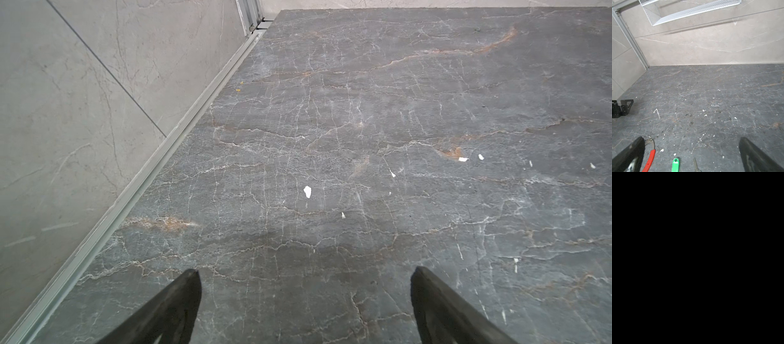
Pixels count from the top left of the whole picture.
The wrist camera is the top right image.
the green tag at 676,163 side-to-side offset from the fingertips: Left: 5 centimetres
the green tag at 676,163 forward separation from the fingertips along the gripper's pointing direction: 10 centimetres
